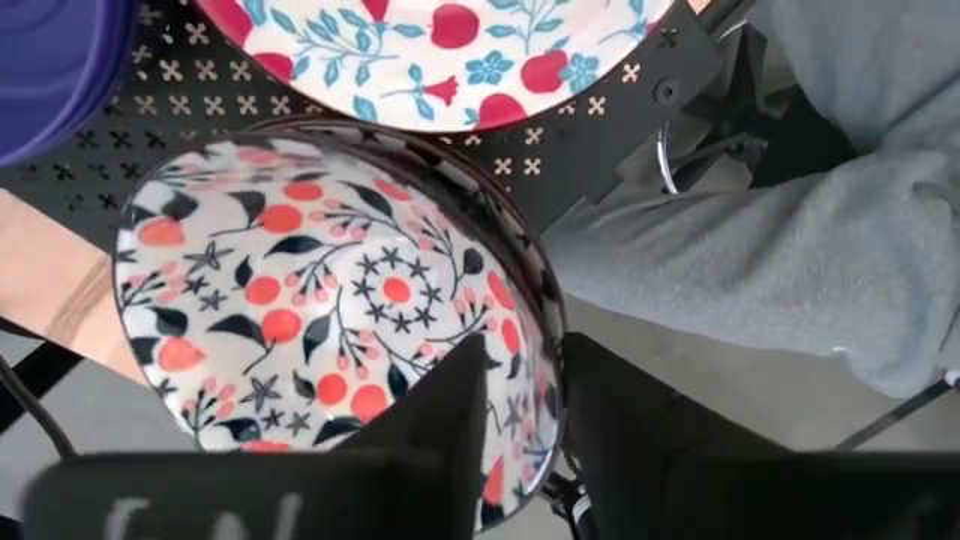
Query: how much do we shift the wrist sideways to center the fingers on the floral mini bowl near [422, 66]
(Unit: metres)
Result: left 0.026 m
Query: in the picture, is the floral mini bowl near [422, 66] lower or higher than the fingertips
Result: higher
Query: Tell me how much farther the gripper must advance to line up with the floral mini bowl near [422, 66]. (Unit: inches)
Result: 1.3 in
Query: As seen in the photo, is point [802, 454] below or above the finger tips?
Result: below
